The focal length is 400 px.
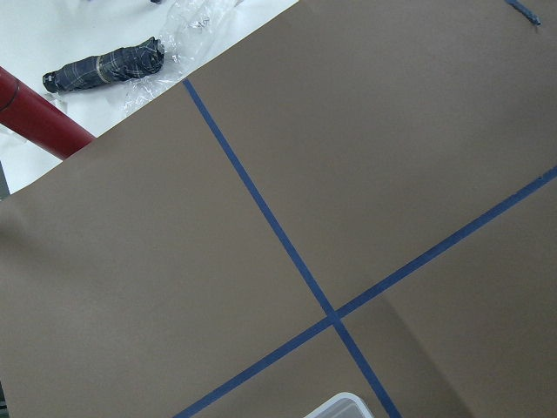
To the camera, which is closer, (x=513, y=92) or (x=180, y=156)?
(x=513, y=92)

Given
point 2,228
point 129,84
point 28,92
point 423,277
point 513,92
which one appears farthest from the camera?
point 129,84

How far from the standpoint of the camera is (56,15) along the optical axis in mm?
870

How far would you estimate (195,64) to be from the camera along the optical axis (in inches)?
28.18

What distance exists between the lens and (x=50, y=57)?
0.831 metres

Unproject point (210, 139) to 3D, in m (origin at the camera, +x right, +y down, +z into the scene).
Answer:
(-0.093, -0.097, 0.546)

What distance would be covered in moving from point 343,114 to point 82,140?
411mm

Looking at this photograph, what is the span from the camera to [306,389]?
1.371ft

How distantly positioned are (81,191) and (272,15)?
44.6cm

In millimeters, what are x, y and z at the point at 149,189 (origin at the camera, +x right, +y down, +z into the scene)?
(-175, -30, 545)

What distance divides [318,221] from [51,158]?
0.539m

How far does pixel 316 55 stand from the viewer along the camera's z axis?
1.799 ft

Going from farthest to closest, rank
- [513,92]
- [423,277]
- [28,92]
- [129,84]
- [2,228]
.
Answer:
[129,84] → [2,228] → [28,92] → [513,92] → [423,277]

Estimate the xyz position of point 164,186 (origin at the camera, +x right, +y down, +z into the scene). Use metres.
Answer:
(-0.153, -0.033, 0.541)

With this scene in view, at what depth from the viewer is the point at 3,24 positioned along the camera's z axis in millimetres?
906

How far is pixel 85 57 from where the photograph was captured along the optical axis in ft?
2.649

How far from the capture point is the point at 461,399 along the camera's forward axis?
0.382m

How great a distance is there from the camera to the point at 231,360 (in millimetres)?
446

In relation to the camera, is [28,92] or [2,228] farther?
[2,228]

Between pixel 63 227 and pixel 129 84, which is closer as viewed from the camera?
pixel 63 227

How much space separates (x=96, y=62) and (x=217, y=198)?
0.416 meters

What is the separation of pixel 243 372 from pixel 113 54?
1.947 feet

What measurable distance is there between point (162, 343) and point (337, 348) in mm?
203
